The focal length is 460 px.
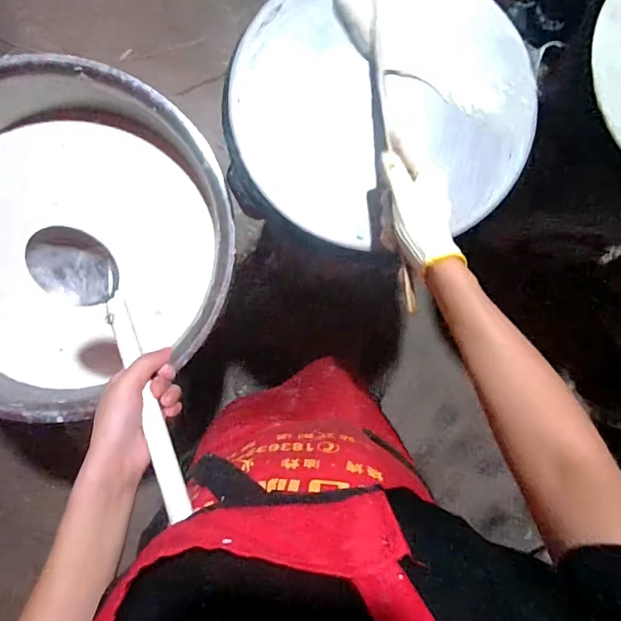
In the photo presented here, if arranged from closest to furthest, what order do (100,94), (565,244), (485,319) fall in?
1. (485,319)
2. (100,94)
3. (565,244)

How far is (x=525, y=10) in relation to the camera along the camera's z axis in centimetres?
124.1

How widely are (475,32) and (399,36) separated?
0.309ft

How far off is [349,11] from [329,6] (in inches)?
1.18

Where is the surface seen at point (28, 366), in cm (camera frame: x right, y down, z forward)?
(-45.7, 9.0, 73.1)

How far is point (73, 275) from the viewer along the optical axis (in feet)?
1.594

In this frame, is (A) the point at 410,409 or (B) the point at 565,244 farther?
(A) the point at 410,409

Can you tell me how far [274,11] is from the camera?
1.816 feet

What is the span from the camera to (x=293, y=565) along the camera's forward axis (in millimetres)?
249

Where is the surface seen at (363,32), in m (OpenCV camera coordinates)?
(0.062, -0.327, 0.520)

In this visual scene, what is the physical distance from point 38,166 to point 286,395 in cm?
54.9

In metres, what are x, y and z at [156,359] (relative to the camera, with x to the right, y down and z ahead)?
(-0.147, 0.047, 0.435)

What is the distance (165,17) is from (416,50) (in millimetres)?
1144

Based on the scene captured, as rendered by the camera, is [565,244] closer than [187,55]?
Yes

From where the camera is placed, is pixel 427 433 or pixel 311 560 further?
pixel 427 433

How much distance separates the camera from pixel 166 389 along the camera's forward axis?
437 millimetres

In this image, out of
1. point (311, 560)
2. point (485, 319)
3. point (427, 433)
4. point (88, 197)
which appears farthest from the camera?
point (427, 433)

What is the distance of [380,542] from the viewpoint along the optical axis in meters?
0.258

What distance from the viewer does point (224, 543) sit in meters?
0.256

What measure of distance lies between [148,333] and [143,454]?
389mm

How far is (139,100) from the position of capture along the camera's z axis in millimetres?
644

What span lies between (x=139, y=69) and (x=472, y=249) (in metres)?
1.145

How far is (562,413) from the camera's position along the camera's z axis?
0.363m
